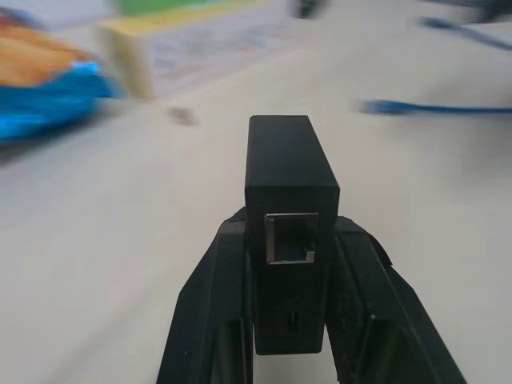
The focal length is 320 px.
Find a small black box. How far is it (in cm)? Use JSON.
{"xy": [290, 232], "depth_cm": 6.9}
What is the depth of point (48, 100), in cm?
22.2
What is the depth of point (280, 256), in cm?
7.1
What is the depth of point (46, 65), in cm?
21.2
